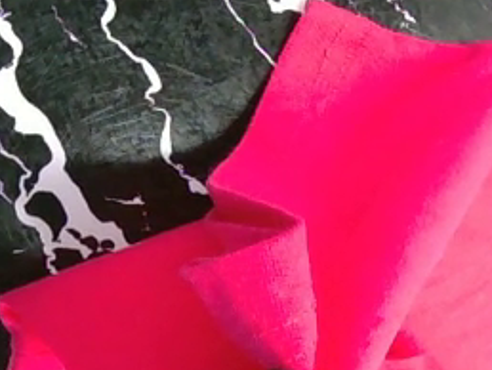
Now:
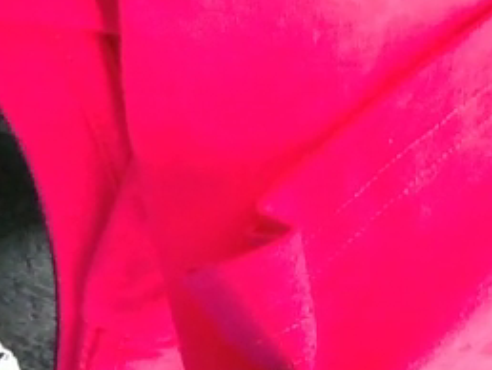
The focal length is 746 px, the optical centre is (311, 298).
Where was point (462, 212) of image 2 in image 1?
out of view
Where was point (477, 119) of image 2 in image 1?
out of view
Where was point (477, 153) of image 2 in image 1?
out of view
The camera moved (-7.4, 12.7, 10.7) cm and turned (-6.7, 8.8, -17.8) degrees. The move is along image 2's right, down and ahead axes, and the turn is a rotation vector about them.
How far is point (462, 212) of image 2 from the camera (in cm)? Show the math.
In image 1: out of view, so can't triangulate
Depth by eye ≈ 19.2 cm
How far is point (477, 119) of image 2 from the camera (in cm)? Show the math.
In image 1: out of view, so can't triangulate
Depth by eye ≈ 18.8 cm
